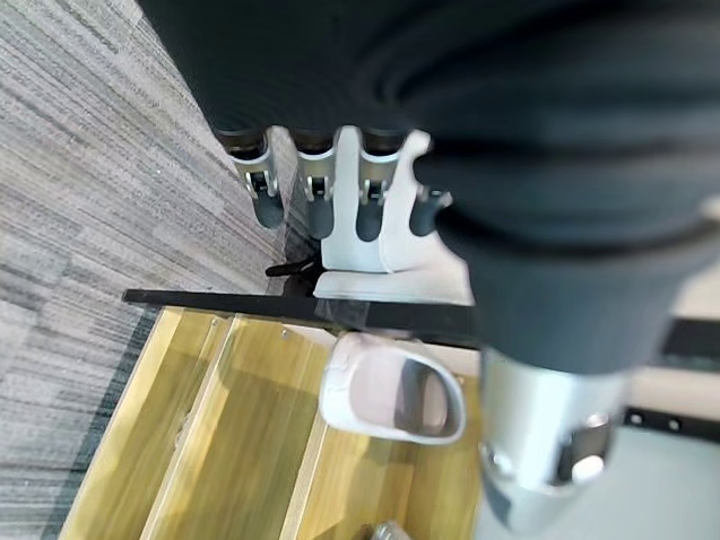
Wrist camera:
[request] Distance of pixel [539, 452] from the lens? In centimetres, please.
[reply] 8.5
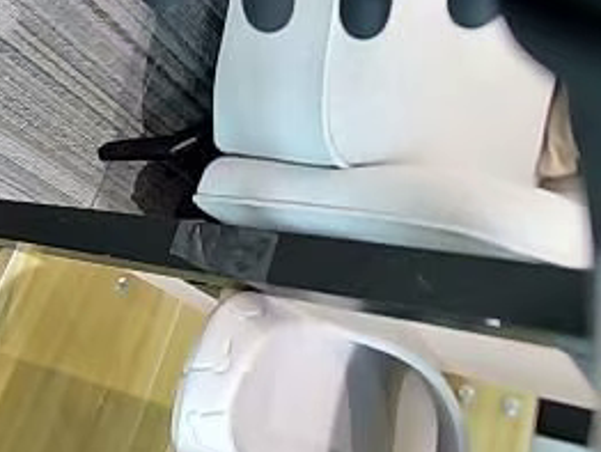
[request] Distance of pixel [138, 414] from the lens? In centimetres, please.
[reply] 50.8
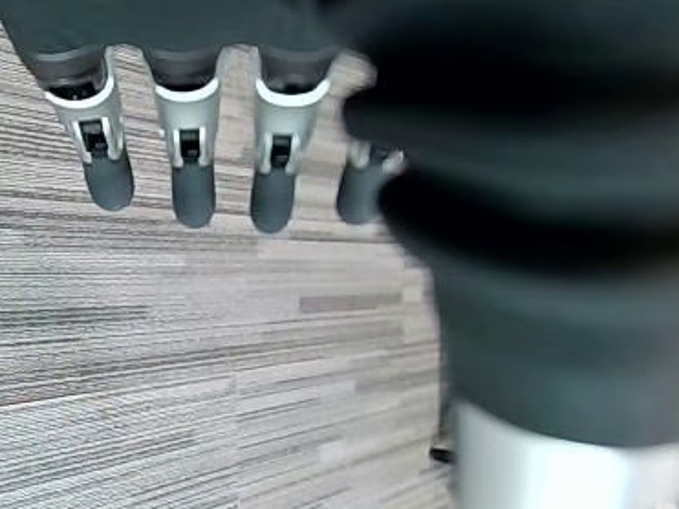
[request] Distance of pixel [269, 367] from the lens? In centimetres, please.
[reply] 89.5
